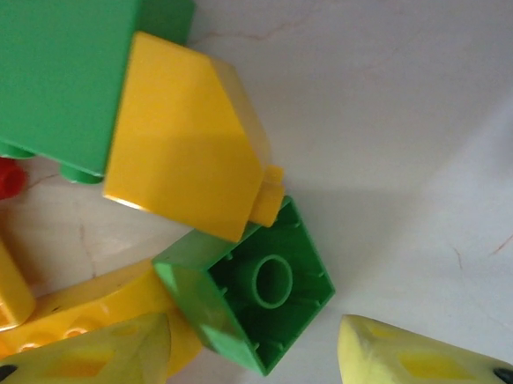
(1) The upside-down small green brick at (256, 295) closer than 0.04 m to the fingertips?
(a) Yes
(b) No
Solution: a
